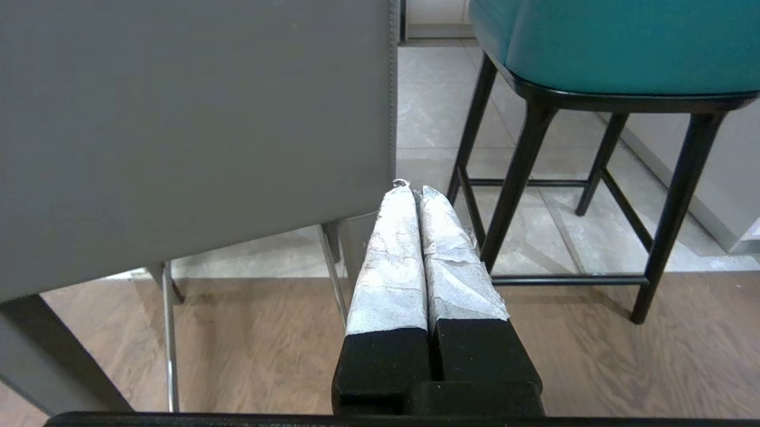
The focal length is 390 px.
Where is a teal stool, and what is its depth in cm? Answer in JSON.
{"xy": [621, 57], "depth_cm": 46.1}
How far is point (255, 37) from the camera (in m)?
0.23
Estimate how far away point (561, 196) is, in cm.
121.0
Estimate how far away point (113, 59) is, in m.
0.21
